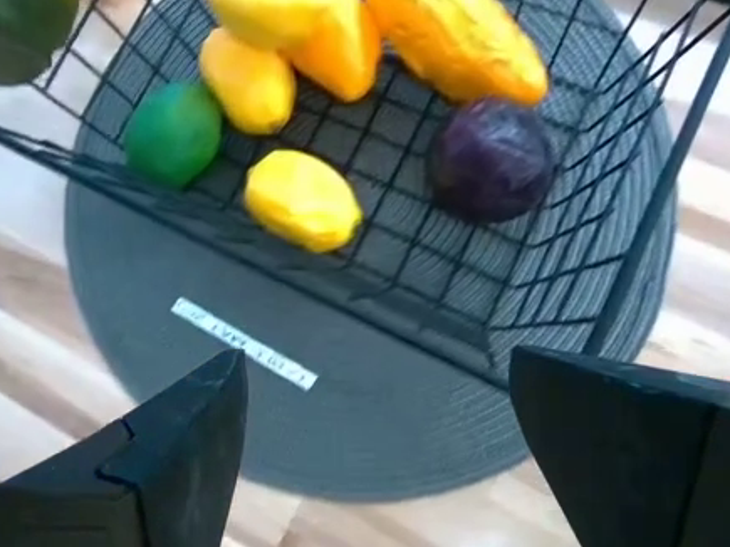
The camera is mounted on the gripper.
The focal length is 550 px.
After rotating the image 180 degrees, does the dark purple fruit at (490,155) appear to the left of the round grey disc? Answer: yes
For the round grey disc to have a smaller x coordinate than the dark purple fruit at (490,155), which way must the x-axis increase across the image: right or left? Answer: right
